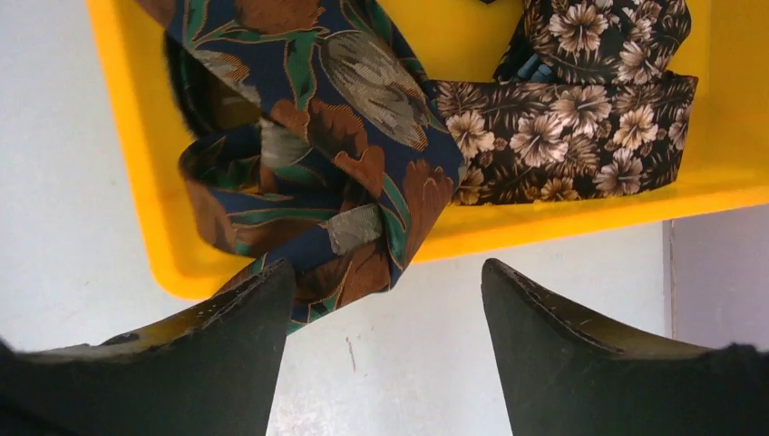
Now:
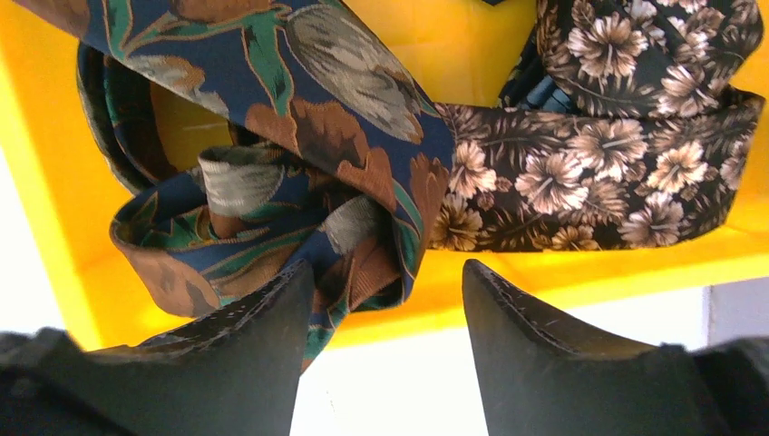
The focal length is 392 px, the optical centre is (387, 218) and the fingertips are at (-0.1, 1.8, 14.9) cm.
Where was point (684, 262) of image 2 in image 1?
[646, 201]
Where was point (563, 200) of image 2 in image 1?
[549, 154]
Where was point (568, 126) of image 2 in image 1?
[550, 93]
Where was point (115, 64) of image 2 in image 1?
[186, 52]
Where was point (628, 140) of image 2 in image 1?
[597, 102]
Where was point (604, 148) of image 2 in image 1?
[578, 109]
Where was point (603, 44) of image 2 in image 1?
[575, 26]
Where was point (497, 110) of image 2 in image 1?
[493, 84]
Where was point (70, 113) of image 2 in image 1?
[156, 72]
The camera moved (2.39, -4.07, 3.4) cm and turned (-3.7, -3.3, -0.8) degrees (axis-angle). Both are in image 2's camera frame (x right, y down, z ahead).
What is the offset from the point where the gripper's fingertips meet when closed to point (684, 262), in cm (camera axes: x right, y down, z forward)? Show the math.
In image 1: (646, 201)
Lens distortion: small
Without the rotation = (646, 201) rotated by (3.7, 3.3, 0.8) degrees = (682, 178)
Parallax in y = 178 − 262 = -84 px
Pixels from centre = 178 − 218 = -40 px
Depth = (focal length × move down − pixels from centre × move ahead) ÷ parallax = (392 × (-4.07) − (-40) × 3.4) ÷ (-84) = (-1595.44 − (-136)) ÷ (-84) = -1459.44 ÷ (-84) = 17.4 cm
Right of the camera ≈ 13.4 cm
Down from the camera ≈ 2.0 cm
From the fingertips = (right, down, depth) − fingertips = (13.4, 2.0, 17.4) − (-0.1, 1.8, 14.9) = (13.5, 0.2, 2.5) cm
Between the fingers? no
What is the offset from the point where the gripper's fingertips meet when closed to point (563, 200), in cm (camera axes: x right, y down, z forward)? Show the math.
In image 1: (549, 154)
Lens distortion: small
Without the rotation = (549, 154) rotated by (3.7, 3.3, 0.8) degrees = (580, 128)
Parallax in y = 128 − 200 = -72 px
Pixels from centre = 128 − 218 = -90 px
Depth = (focal length × move down − pixels from centre × move ahead) ÷ parallax = (392 × (-4.07) − (-90) × 3.4) ÷ (-72) = (-1595.44 − (-306)) ÷ (-72) = -1289.44 ÷ (-72) = 17.9 cm
Right of the camera = (x − centre x) × depth ÷ focal length = (563 − 387) × 17.9 ÷ 392 = 8.0 cm
Down from the camera = (y − centre y) × depth ÷ focal length = (200 − 218) × 17.9 ÷ 392 = -0.8 cm
From the fingertips = (right, down, depth) − fingertips = (8.0, -0.8, 17.9) − (-0.1, 1.8, 14.9) = (8.1, -2.6, 3.0) cm
Between the fingers? no
